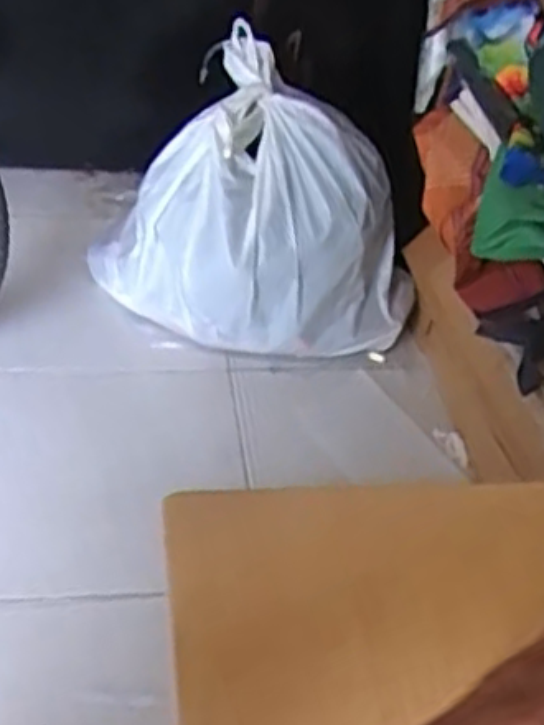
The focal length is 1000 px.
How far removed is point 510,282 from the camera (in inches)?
47.65

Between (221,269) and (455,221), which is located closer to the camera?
(455,221)

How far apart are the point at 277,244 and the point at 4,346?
0.488m

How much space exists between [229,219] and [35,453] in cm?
48.2

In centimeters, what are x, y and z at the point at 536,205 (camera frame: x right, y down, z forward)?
(31.1, -18.6, 117.2)

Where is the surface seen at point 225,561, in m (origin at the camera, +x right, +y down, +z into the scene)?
(-0.022, 0.091, 0.458)

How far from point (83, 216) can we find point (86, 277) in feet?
0.460

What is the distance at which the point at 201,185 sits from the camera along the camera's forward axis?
1.443 meters

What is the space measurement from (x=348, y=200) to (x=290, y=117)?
14.8cm

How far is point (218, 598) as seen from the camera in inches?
17.51

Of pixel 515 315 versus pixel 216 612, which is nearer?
pixel 216 612

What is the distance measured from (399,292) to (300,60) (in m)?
0.410

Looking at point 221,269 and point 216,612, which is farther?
point 221,269

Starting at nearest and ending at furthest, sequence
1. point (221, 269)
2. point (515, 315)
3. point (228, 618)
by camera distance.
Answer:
point (228, 618), point (515, 315), point (221, 269)

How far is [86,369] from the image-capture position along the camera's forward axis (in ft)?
5.248

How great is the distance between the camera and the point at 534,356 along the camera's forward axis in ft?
3.963

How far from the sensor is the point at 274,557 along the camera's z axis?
1.510 ft

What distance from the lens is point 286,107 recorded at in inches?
56.84

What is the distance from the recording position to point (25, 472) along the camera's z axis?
1533 mm

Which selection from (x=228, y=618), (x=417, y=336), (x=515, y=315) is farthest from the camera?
(x=417, y=336)

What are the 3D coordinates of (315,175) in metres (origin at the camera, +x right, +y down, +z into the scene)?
(0.063, -0.272, 1.439)

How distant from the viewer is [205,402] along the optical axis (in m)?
1.580

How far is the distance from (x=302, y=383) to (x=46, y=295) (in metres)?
0.446
